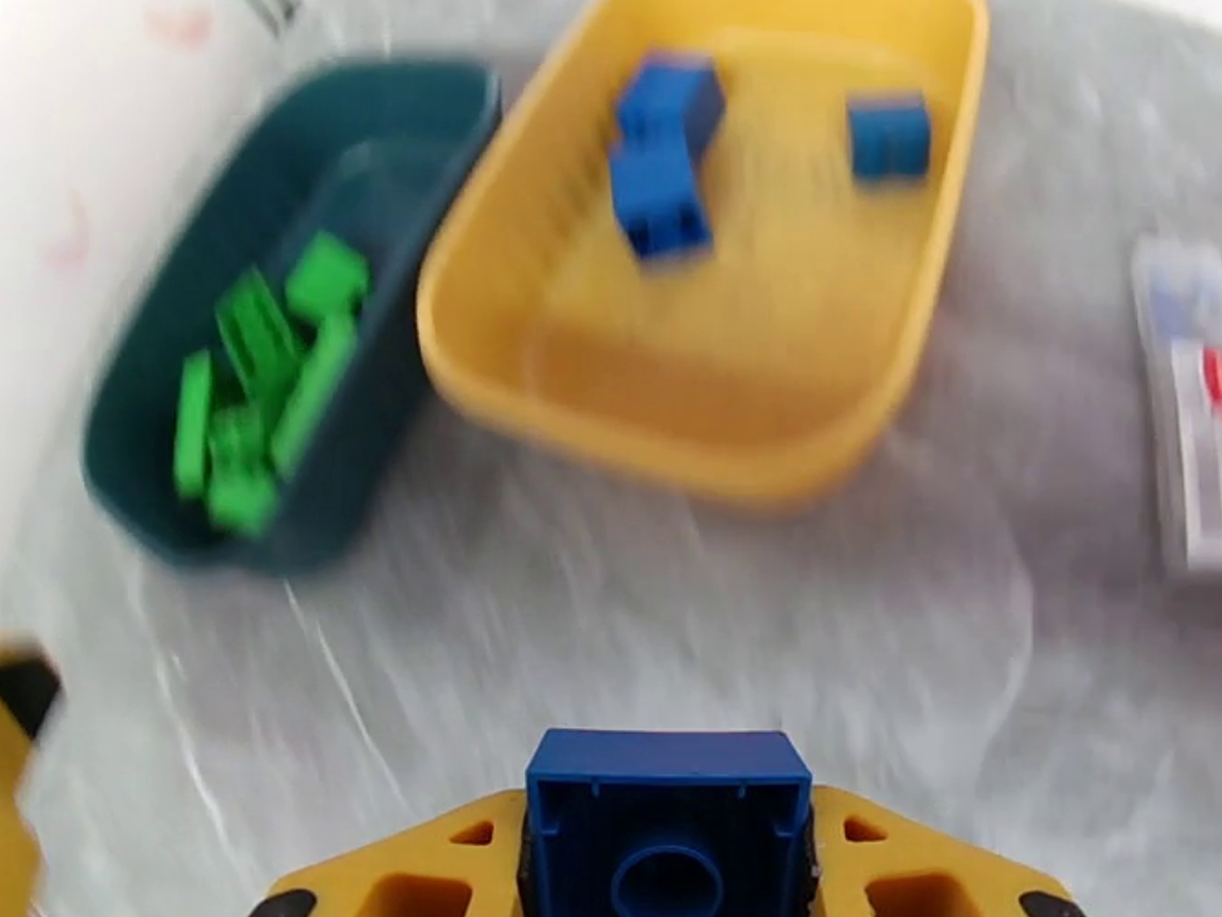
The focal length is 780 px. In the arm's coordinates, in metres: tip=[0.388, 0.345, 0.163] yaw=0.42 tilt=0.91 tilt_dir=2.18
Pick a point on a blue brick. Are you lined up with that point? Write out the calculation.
Blue brick: pixel (668, 842)
Where the gripper would land, going straight down: (675, 825)
Gap right in the image ≈ 0.003 m
Gap up in the image ≈ 0.000 m
Image right, in the arm's axes = (cos(yaw), sin(yaw)) = (cos(0.42), sin(0.42)) = (0.913, 0.408)
Image up, in the arm's axes = (-sin(yaw), cos(yaw)) = (-0.408, 0.913)
Move = gap right × image right + gap up × image up = 0.003 × (0.913, 0.408) + 0.000 × (-0.408, 0.913) = (0.003, 0.001) m
Goal = tip + move = (0.388, 0.345) + (0.003, 0.001) = (0.391, 0.346) m
Length of the move = √(0.003² + 0.001²) = 0.003 m
Lined up (within 0.02 m)? 0.003 < 0.02, so yes
